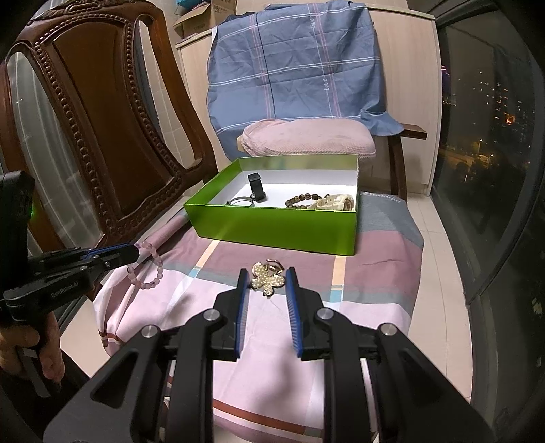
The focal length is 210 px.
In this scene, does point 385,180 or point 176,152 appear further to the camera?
point 176,152

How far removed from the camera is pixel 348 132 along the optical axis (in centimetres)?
51.4

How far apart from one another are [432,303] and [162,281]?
840mm

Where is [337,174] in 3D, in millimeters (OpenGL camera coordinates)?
(141, 99, -412)

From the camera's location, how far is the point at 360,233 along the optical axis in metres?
0.295

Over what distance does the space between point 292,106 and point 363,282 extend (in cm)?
98.7

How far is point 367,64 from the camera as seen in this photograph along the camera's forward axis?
71.1cm

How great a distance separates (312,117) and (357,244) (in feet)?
2.855

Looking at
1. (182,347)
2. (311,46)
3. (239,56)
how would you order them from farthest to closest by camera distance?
(239,56)
(311,46)
(182,347)

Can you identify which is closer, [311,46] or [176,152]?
[311,46]

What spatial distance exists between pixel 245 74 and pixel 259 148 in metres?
0.740

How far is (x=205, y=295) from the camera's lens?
26.4 cm

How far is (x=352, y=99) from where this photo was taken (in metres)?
0.853

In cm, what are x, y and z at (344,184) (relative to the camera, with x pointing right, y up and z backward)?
(16.0, 7.8, -41.9)

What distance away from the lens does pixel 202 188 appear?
0.382 metres

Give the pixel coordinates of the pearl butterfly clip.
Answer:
[267,280]

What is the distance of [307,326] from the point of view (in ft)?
0.247

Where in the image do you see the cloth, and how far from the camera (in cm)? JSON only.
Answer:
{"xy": [357, 300], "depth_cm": 21.6}

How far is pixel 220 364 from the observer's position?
0.181m
